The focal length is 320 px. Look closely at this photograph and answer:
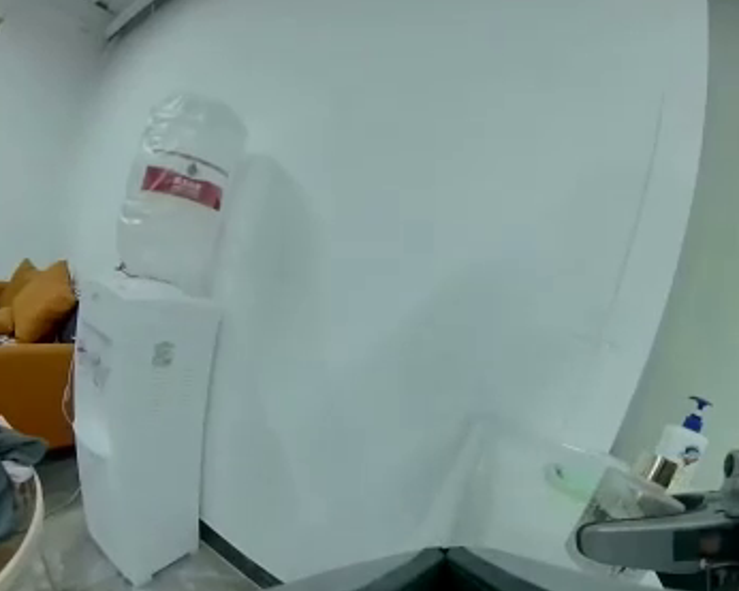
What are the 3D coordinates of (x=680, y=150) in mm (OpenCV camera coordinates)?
(586, -347, 478)

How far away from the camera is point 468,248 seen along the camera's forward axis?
2.091ft

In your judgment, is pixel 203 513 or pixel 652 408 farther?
pixel 203 513

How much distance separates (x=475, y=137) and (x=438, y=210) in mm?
185

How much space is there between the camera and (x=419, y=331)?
651 mm

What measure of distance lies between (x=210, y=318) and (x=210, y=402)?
259mm

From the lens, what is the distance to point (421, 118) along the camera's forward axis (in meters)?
0.75

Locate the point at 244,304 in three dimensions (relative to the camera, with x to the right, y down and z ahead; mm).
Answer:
(-341, 14, 899)

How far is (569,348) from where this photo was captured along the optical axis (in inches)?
20.06

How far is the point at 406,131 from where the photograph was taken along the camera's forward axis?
762mm

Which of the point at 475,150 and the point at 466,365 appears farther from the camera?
the point at 475,150

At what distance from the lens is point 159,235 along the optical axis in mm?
783

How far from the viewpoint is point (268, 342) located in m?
0.84

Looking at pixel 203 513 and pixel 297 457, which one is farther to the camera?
pixel 203 513

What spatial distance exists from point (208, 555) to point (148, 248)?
1.00 meters

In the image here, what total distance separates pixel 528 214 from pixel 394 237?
11.04 inches

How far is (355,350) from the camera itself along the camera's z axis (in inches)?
28.06

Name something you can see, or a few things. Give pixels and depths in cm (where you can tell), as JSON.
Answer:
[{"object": "water dispenser", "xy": [146, 427]}, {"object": "jug", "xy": [180, 193], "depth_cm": 78.0}]
